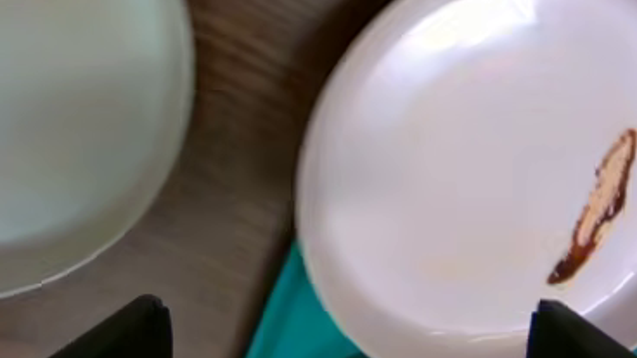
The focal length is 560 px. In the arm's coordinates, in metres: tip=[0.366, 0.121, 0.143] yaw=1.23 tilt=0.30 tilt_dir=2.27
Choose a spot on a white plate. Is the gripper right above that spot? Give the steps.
White plate: pixel (547, 49)
Where the gripper would land: (298, 150)
Gap right in the image: about 0.103 m
Gap up in the image: about 0.038 m
Image right, in the arm's axes = (cos(yaw), sin(yaw)) = (cos(1.23), sin(1.23)) = (0.334, 0.942)
Image up, in the arm's axes = (-sin(yaw), cos(yaw)) = (-0.942, 0.334)
Move = gap right * image right + gap up * image up = 0.103 * (0.334, 0.942) + 0.038 * (-0.942, 0.334) = (-0.001, 0.110) m
New position = tip + move = (0.366, 0.121) + (-0.001, 0.110) = (0.365, 0.231) m
Distance to move = sqrt((-0.001)^2 + 0.110^2) = 0.110 m
Lined up (within 0.02 m)? 0.110 >= 0.02, so no
